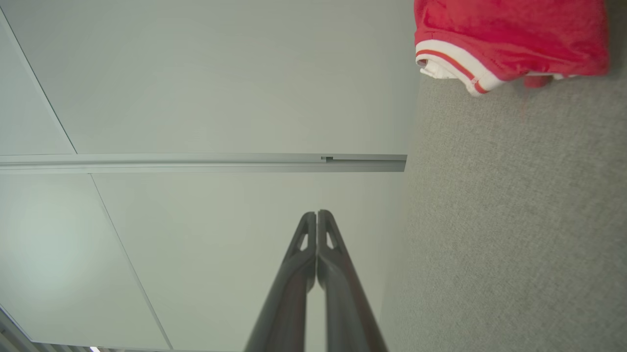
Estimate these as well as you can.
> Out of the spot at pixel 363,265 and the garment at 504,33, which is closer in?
garment at 504,33
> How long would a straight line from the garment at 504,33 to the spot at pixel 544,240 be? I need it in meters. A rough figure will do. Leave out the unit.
0.13
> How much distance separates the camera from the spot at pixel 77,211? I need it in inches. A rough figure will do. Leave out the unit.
32
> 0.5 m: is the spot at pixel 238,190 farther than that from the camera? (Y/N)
Y
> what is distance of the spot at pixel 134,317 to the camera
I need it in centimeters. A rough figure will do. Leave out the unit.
103
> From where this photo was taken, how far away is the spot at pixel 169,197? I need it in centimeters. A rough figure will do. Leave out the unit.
80
